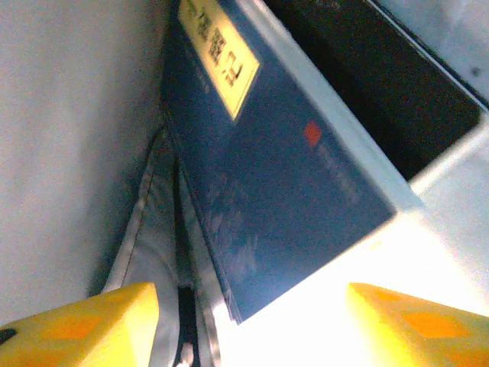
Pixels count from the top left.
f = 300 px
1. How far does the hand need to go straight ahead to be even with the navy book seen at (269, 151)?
The forward offset of the navy book seen at (269, 151) from the gripper's fingertips along the approach axis is 1.6 inches.
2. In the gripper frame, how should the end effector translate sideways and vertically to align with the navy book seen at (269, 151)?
To line the gripper up with the navy book seen at (269, 151) in its own frame, it should move 0.3 inches right and 1.3 inches up.
